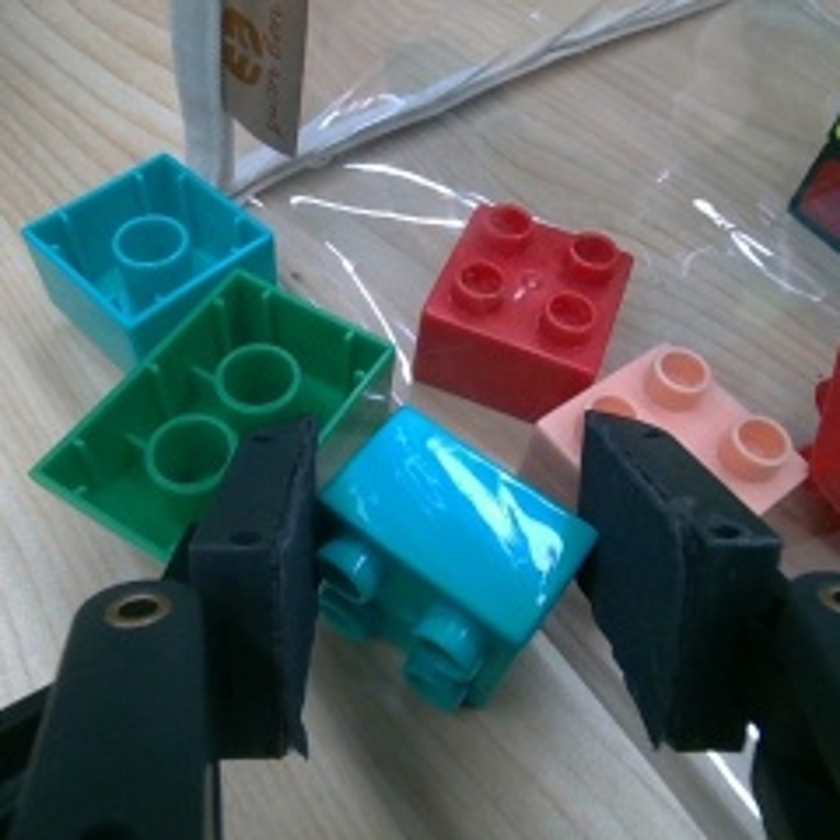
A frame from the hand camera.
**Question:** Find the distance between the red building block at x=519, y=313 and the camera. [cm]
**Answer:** It's roughly 13.3cm from the lens.

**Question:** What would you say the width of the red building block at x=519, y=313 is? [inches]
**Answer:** It measures about 1.2in.

